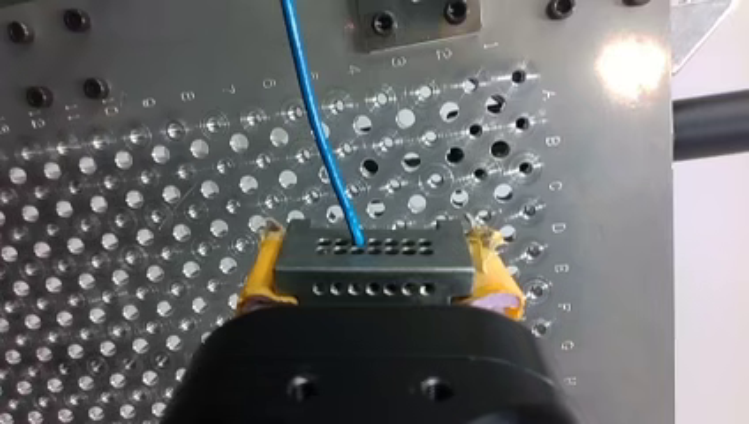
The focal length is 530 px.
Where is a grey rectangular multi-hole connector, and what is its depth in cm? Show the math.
Position in the image: (412, 265)
Edge pixels: (278, 262), (470, 262)
Apparent span = 470 - 278 = 192 px
Actual span ≈ 4.1 cm
Distance from the camera = focal length · actual span / apparent span = 530 · 4.1 / 192 = 11.3 cm
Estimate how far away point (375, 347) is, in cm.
8.0
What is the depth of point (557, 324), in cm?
28.1
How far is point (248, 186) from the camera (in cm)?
26.3
